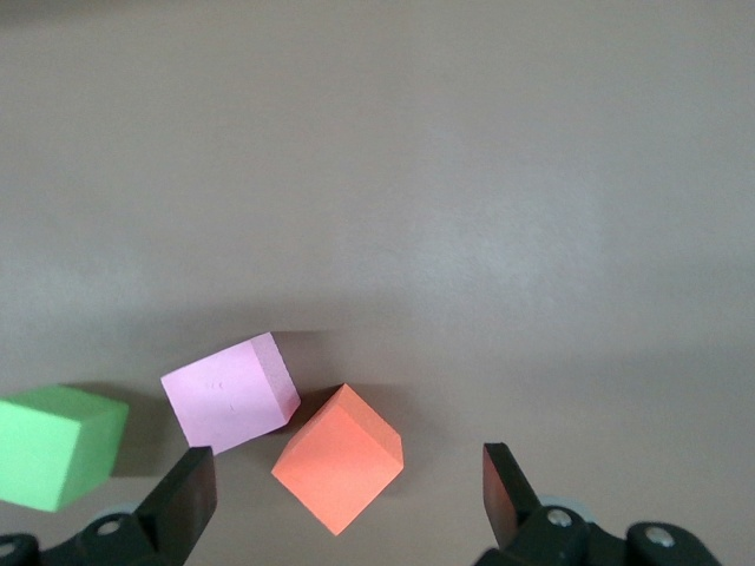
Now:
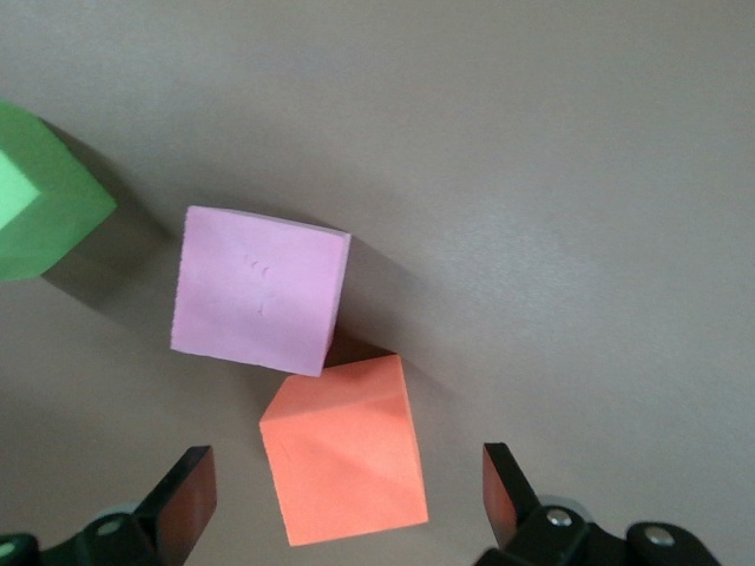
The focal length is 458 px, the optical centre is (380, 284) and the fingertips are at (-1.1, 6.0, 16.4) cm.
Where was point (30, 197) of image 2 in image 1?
[77, 429]
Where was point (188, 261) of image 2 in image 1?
[177, 407]
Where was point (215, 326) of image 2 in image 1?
[212, 432]
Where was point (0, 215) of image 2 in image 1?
[67, 448]
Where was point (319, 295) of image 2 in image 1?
[256, 379]
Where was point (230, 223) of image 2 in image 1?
[187, 372]
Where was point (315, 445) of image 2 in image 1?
[309, 464]
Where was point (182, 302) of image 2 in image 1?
[188, 432]
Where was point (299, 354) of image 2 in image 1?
[267, 418]
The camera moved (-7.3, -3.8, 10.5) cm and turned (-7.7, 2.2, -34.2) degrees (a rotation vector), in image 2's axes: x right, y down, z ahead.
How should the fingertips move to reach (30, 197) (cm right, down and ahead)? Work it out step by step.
Same point in image 1: (77, 429)
Lens distortion: small
With the camera's turn undone = (77, 429) rotated by (7.7, -2.2, 34.2) degrees = (42, 168)
Shift in y = 168 - 197 = -29 px
Pixels from centre = 168 - 284 = -116 px
Depth = (focal length * move down - pixels from centre * move ahead) / shift = (458 * (-3.8) - (-116) * 10.5) / (-29) = (-1740.4 - (-1218)) / (-29) = -522.4 / (-29) = 18.0 cm
Right of the camera ≈ -14.0 cm
Down from the camera ≈ -3.5 cm
From the fingertips = (right, down, depth) - fingertips = (-14.0, -3.5, 18.0) - (-1.1, 6.0, 16.4) = (-12.9, -9.5, 1.6) cm
Is that point where the fingertips would close? no
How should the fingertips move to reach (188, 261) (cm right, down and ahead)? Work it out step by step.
Same point in image 1: (177, 407)
Lens distortion: small
With the camera's turn undone = (177, 407) rotated by (7.7, -2.2, 34.2) degrees = (141, 208)
Shift in y = 208 - 261 = -53 px
Pixels from centre = 208 - 284 = -76 px
Depth = (focal length * move down - pixels from centre * move ahead) / shift = (458 * (-3.8) - (-76) * 10.5) / (-53) = (-1740.4 - (-798)) / (-53) = -942.4 / (-53) = 17.8 cm
Right of the camera = (x - centre x) * depth / focal length = (188 - 380) * 17.8 / 458 = -7.5 cm
Down from the camera = (y - centre y) * depth / focal length = (261 - 284) * 17.8 / 458 = -0.9 cm
From the fingertips = (right, down, depth) - fingertips = (-7.5, -0.9, 17.8) - (-1.1, 6.0, 16.4) = (-6.4, -6.9, 1.4) cm
Is that point where the fingertips would close? no
